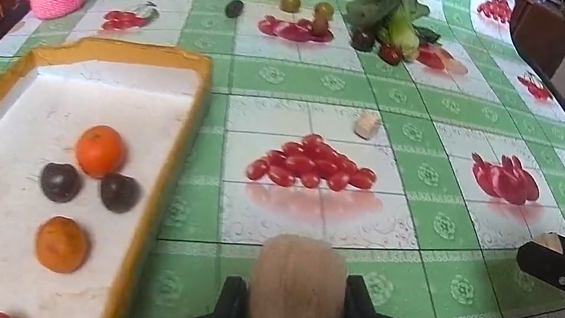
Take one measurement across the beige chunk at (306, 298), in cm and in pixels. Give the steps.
True span ≈ 2.9 cm
Edge pixels: (249, 294), (343, 301)
Apparent span = sqrt((343 - 249)^2 + (301 - 294)^2) = 94 px
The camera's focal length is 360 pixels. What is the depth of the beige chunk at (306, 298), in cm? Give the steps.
Distance from the camera = focal length * true span / apparent span = 360 * 2.9 / 94 = 11.1 cm
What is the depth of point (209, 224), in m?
0.222
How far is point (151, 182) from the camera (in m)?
0.230
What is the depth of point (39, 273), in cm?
17.6
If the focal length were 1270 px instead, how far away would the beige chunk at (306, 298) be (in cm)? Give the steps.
Distance from the camera = focal length * true span / apparent span = 1270 * 2.9 / 94 = 39.2 cm
